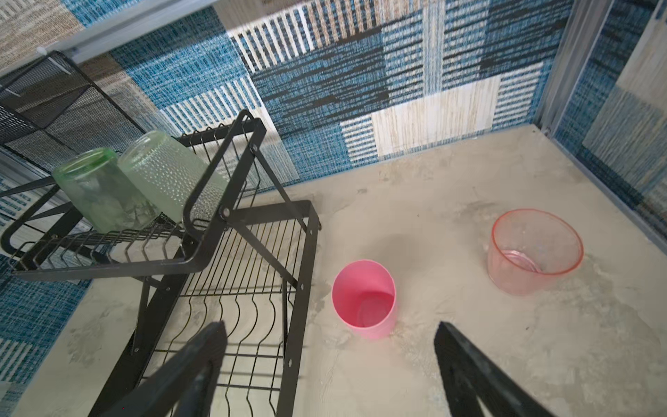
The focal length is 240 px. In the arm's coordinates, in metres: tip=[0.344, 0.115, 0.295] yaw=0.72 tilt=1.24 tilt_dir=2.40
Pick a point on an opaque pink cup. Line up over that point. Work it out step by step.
Opaque pink cup: at (363, 300)
Spot straight below the gripper: (398, 406)
Offset right in the image ≈ -0.027 m
Offset up in the image ≈ 0.124 m
Image right, in the arm's axes = (cos(yaw), sin(yaw)) = (cos(0.72), sin(0.72)) = (0.752, 0.659)
Image up, in the arm's axes = (-sin(yaw), cos(yaw)) = (-0.659, 0.752)
Move = offset right * image right + offset up * image up = -0.027 * (0.752, 0.659) + 0.124 * (-0.659, 0.752) = (-0.102, 0.075) m
New position = tip + move = (0.344, 0.115) + (-0.102, 0.075) = (0.242, 0.190) m
Length of the move = sqrt((-0.102)^2 + 0.075^2) = 0.127 m
Lined up to begin with (within 0.02 m)? 0.127 >= 0.02, so no
